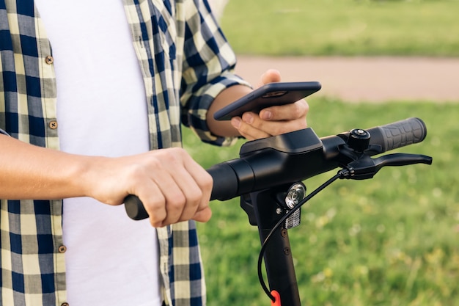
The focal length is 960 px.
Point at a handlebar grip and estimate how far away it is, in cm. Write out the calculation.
Position in the image: (219, 193)
Edges: (127, 210), (237, 178)
Size in the image = √((237 - 127)² + (210 - 178)²) = 115 px
Physical size ≈ 13.7 cm
Depth = focal length × physical size / size in the image = 960 × 13.7 / 115 = 114.4 cm
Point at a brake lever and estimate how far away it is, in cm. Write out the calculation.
Position in the image: (378, 163)
Edges: (341, 171), (431, 157)
Size in the image = √((431 - 341)² + (171 - 157)²) = 91 px
Physical size ≈ 11.6 cm
Depth = focal length × physical size / size in the image = 960 × 11.6 / 91 = 122.4 cm
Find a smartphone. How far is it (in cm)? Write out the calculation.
Position in the image: (267, 97)
Edges: (213, 114), (320, 83)
Size in the image = √((320 - 213)² + (114 - 83)²) = 111 px
Physical size ≈ 13.8 cm
Depth = focal length × physical size / size in the image = 960 × 13.8 / 111 = 119.4 cm
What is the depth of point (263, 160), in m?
1.202
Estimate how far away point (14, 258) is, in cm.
134.5
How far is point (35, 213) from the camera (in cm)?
132.3
